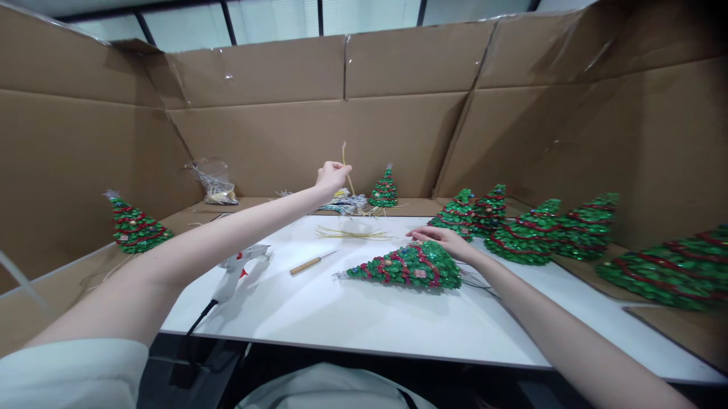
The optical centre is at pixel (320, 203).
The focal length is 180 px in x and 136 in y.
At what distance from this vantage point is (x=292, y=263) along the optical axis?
1.240 ft

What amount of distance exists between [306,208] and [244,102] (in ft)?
1.901

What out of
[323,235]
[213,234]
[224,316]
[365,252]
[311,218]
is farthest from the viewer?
[311,218]

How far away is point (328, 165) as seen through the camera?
0.352 meters

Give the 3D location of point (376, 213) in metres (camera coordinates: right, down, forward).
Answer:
(0.179, 0.044, 0.571)

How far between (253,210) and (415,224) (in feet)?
1.568

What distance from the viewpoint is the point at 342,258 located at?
1.275 feet

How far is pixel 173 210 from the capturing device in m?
0.673

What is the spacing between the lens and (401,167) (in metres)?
0.636

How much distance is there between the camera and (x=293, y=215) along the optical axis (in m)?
0.255

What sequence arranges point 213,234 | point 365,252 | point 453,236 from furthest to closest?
point 365,252 > point 453,236 > point 213,234

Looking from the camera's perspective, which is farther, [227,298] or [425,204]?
[425,204]

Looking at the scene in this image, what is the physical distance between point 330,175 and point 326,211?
1.028ft

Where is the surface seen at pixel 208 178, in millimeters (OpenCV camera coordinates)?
(-467, -136, 740)

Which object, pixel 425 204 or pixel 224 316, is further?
pixel 425 204

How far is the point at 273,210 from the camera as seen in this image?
0.767 ft

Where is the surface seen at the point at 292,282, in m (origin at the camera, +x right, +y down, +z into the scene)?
(-0.054, 0.199, 0.335)

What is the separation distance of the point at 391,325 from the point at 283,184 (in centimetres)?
62.9

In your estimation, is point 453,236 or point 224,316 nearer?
point 224,316

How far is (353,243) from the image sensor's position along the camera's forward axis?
43.9 centimetres

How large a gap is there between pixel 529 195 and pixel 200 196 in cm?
125.5

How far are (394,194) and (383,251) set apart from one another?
0.986 feet

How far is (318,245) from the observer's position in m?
0.442
